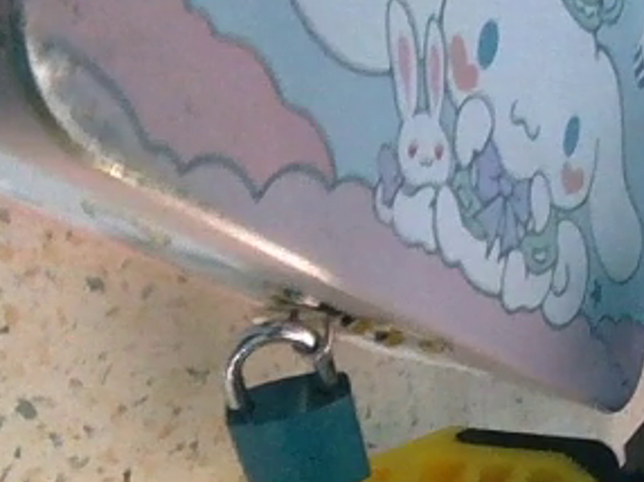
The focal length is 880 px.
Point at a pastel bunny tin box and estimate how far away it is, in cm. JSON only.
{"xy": [320, 3], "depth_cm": 10.9}
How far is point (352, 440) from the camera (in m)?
0.176
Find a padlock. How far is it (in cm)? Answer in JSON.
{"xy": [296, 431], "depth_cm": 16.7}
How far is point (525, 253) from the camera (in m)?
0.158
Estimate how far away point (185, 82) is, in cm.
9.3
